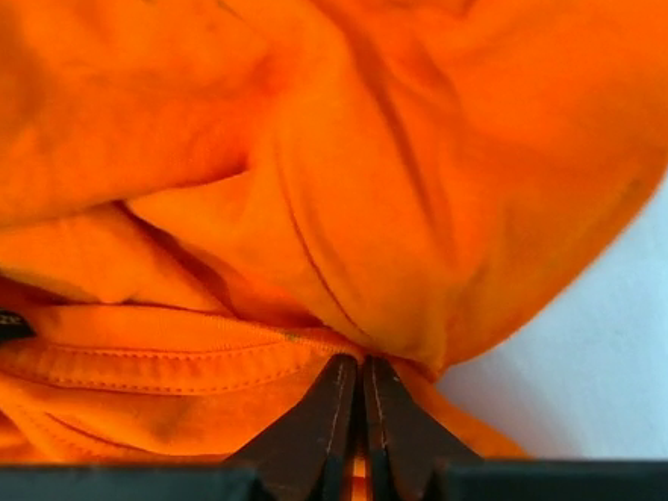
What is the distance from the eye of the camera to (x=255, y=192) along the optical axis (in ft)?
0.405

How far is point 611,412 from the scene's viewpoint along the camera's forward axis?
6.08 inches

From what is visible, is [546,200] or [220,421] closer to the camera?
[546,200]

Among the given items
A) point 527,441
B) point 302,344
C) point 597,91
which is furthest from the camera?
point 527,441

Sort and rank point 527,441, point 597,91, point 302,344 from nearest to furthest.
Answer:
point 597,91
point 302,344
point 527,441

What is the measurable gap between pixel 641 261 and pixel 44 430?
151mm

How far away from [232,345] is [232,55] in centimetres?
6.6

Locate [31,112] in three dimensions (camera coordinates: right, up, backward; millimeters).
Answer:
(-57, 26, -115)

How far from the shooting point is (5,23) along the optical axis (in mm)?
107

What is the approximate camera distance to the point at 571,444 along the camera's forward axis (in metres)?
0.162

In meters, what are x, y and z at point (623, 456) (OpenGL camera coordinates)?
(0.083, -0.059, -0.164)

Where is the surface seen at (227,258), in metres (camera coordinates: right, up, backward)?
(-0.023, -0.002, -0.129)

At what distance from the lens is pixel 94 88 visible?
0.116 meters

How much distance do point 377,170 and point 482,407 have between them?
0.277 feet

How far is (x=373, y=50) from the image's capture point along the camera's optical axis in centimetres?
12.1

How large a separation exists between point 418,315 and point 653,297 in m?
0.060

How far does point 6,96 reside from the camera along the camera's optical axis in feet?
0.367

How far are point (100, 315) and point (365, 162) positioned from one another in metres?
0.077

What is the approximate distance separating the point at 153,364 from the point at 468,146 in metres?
0.090

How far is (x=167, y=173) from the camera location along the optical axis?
0.127m

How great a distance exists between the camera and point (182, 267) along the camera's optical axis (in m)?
0.142

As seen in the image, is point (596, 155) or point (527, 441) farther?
point (527, 441)
